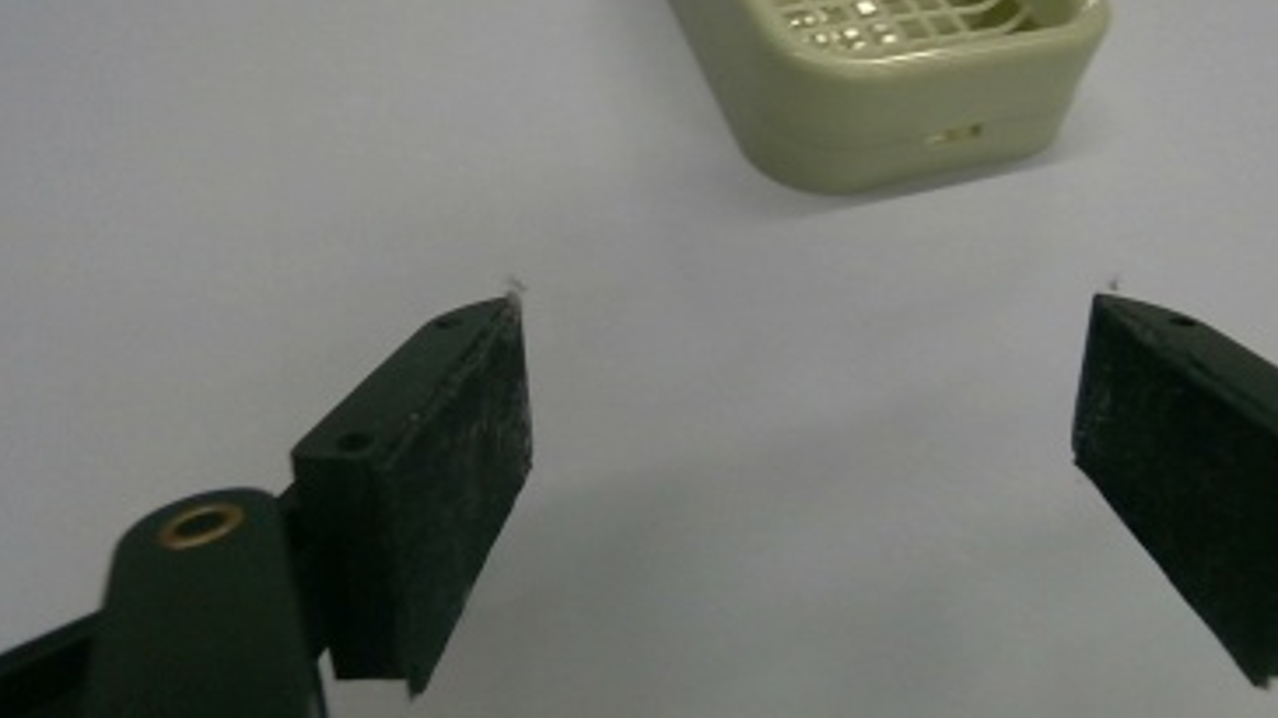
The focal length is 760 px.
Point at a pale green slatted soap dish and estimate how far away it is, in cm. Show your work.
Pixel: (891, 12)
Edges: (688, 35), (1101, 35)
Apparent span = 1101 - 688 = 413 px
Real span ≈ 9.8 cm
Distance = focal length × real span / apparent span = 760 × 9.8 / 413 = 18.0 cm
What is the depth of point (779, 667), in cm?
11.9
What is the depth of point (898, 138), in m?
0.169
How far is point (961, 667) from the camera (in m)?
0.120
